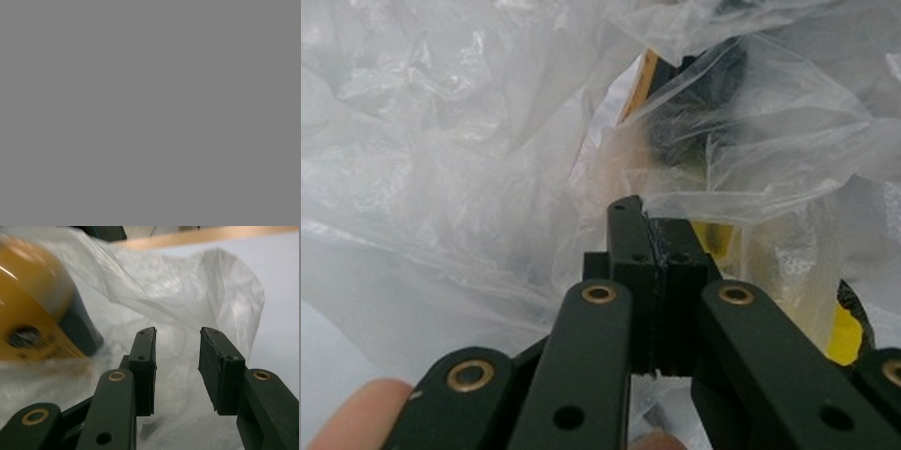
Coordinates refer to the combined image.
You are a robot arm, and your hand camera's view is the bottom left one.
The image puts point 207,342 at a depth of 9.0 cm.
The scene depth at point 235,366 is 7.1 cm.
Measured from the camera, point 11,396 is 12.8 cm away.
